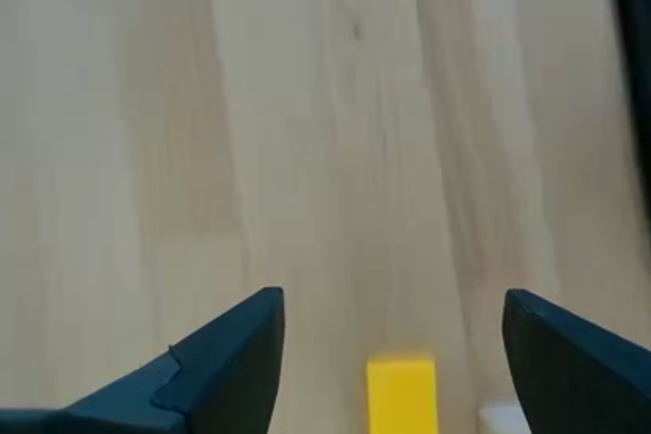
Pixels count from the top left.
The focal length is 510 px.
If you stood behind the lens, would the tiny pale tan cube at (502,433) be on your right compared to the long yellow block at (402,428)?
Yes.
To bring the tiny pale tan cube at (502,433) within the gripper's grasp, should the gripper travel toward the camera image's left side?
No.
